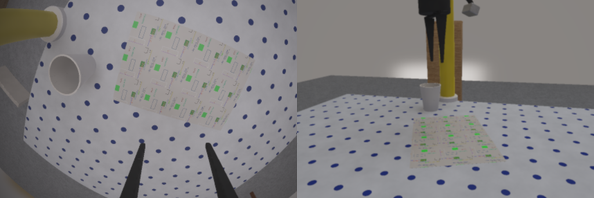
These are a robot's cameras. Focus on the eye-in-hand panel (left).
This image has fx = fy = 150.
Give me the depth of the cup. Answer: 11.0 in.
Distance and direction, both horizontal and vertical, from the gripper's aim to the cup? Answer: Left: 8.9 in; up: 1.9 in.
